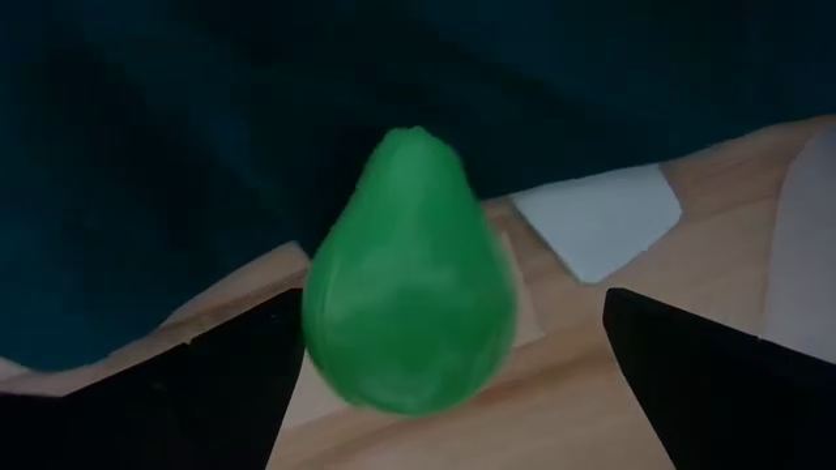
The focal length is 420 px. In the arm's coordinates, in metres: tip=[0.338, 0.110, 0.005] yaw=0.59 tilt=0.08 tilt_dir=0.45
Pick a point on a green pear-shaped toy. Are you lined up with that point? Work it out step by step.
Green pear-shaped toy: at (408, 307)
Spot straight below the gripper: (459, 312)
Offset right in the picture ≈ -0.014 m
Offset up in the picture ≈ 0.013 m
Picture right, in the arm's axes = (cos(yaw), sin(yaw)) = (cos(0.59), sin(0.59)) = (0.831, 0.556)
Picture up, in the arm's axes = (-sin(yaw), cos(yaw)) = (-0.556, 0.831)
Move = offset right × picture right + offset up × picture up = -0.014 × (0.831, 0.556) + 0.013 × (-0.556, 0.831) = (-0.019, 0.003) m
New position = tip + move = (0.338, 0.110) + (-0.019, 0.003) = (0.319, 0.113) m
Distance to move = √((-0.019)² + 0.003²) = 0.019 m
Lined up (within 0.02 m)? 0.019 < 0.02, so yes
